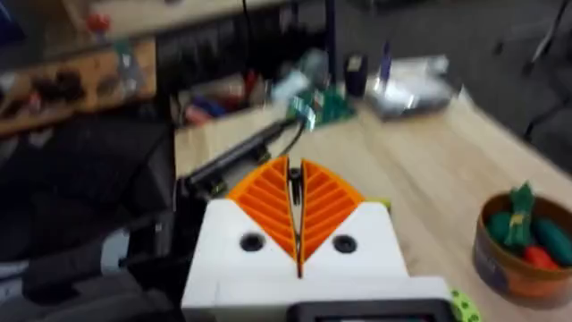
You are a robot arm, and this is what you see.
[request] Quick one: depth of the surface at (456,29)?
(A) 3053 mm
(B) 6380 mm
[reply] A
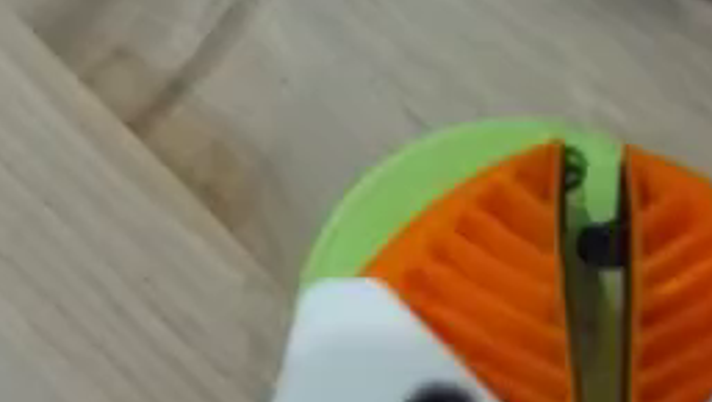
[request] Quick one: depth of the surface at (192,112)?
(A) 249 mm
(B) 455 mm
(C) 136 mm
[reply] A
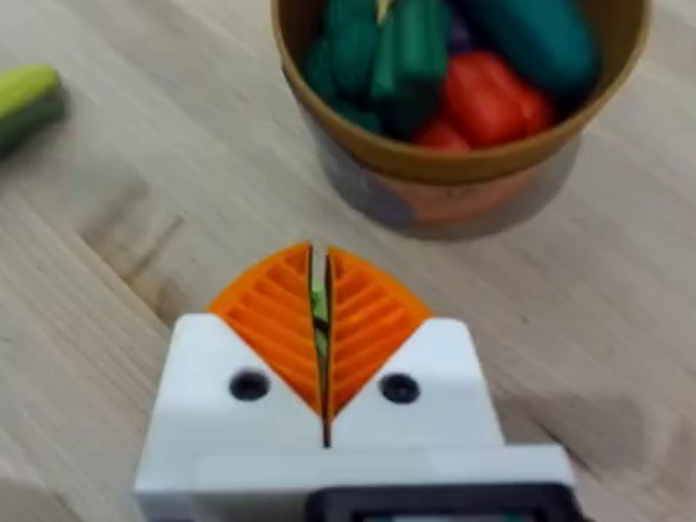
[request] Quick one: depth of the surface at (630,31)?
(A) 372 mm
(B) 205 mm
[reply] B
